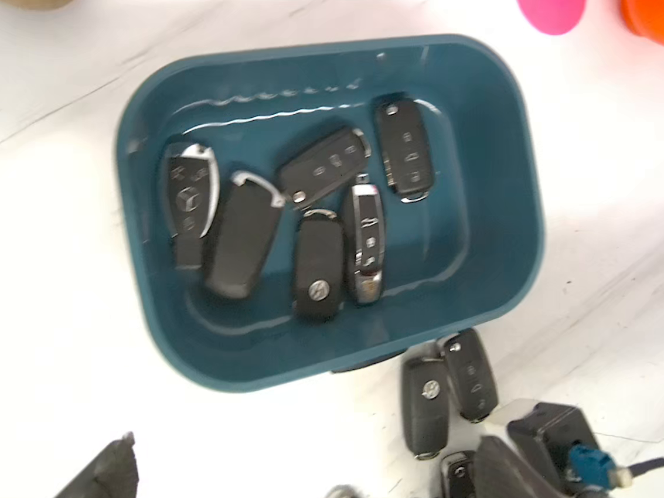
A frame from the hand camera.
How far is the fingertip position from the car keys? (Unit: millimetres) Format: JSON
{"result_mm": 169}
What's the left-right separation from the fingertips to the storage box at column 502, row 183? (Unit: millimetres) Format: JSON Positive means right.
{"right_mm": 144}
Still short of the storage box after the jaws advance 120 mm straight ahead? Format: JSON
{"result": true}
